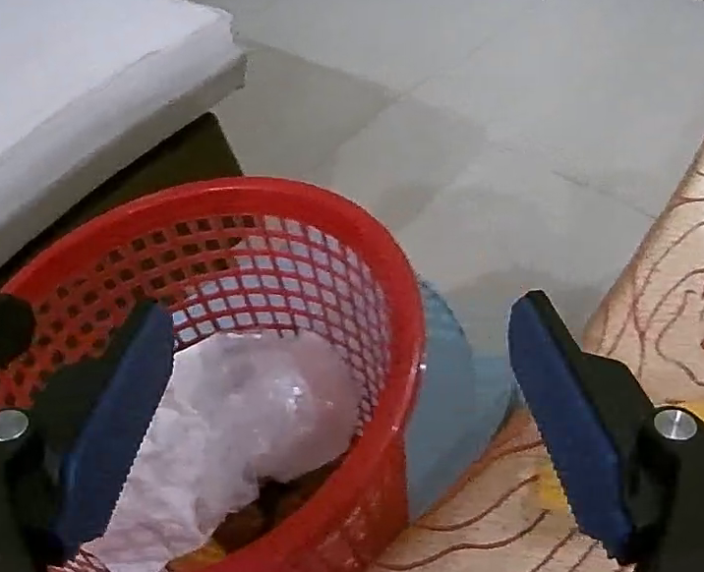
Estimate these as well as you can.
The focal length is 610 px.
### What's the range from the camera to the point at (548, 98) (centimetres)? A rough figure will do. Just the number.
97

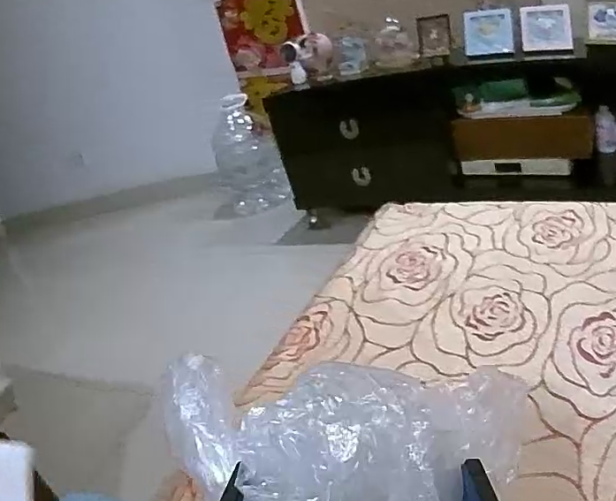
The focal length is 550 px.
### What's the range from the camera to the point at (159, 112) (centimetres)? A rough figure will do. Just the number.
235

